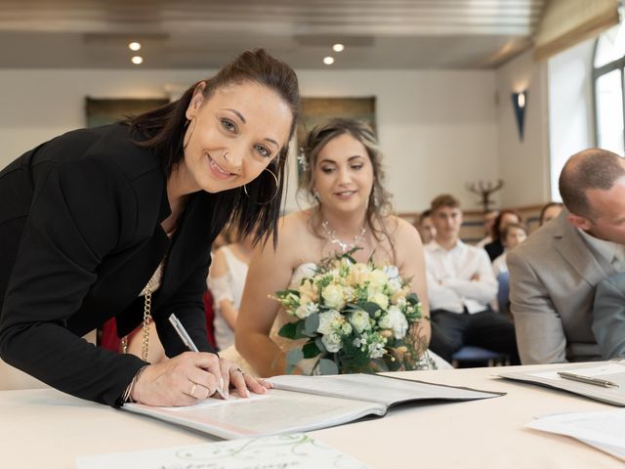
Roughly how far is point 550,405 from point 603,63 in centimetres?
952

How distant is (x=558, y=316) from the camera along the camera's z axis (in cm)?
278

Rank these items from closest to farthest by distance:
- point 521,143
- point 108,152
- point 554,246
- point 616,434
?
point 616,434
point 108,152
point 554,246
point 521,143

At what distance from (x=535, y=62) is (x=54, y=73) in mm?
6669

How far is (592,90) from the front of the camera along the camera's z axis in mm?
10305

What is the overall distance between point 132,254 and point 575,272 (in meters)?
1.70

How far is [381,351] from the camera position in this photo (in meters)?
2.15

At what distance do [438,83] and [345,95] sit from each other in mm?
1475

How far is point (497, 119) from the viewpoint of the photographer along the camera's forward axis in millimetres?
12164

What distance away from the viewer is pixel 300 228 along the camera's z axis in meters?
3.13

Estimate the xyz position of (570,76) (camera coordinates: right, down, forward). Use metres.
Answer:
(3.39, -2.07, 10.34)

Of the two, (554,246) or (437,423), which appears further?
(554,246)

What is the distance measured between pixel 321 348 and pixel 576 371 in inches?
29.3

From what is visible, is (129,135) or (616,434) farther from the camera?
(129,135)

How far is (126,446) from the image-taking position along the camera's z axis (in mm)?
1119

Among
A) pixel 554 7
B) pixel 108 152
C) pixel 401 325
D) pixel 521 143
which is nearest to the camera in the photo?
pixel 108 152

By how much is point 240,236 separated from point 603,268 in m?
1.40

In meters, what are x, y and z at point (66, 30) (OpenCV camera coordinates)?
(-2.89, -2.39, 9.26)

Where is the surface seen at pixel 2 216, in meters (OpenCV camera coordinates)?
(-0.66, -0.04, 1.67)

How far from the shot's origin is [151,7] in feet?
30.3

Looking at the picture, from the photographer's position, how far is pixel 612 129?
9.80m

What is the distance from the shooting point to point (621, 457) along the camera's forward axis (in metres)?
1.02
